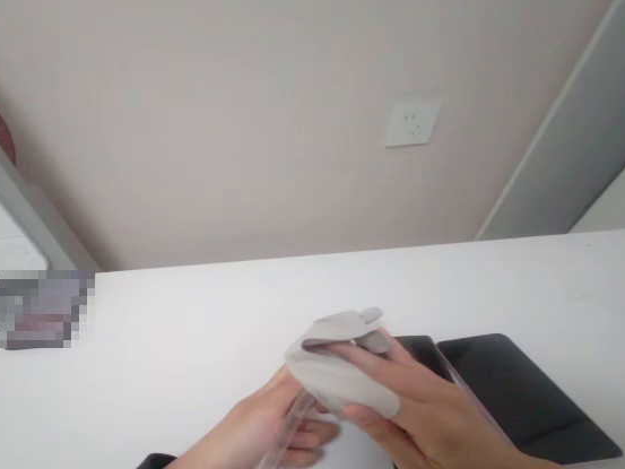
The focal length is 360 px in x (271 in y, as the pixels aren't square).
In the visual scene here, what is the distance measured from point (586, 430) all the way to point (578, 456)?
31mm

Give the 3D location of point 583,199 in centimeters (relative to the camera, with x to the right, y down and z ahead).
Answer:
(48.4, -6.6, 82.1)

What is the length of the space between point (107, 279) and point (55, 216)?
353 millimetres

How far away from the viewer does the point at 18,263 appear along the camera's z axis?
65.9cm

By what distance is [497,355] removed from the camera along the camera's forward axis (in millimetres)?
345

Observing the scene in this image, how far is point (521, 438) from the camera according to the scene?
269 mm

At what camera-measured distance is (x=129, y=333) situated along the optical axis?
14.21 inches

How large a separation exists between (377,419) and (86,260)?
80.1 cm

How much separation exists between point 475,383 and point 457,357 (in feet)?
0.110

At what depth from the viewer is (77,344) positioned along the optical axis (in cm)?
34.2

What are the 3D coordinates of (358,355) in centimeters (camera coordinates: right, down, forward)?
(3.1, 10.5, 23.0)

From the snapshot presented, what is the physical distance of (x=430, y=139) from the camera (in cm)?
87.4

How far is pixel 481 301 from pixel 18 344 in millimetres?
531

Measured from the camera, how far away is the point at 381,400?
0.191 meters

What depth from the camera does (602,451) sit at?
26.3cm

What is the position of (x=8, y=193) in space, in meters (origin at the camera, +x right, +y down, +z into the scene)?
(-0.531, -0.105, 0.583)

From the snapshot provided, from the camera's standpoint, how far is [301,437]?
218 millimetres
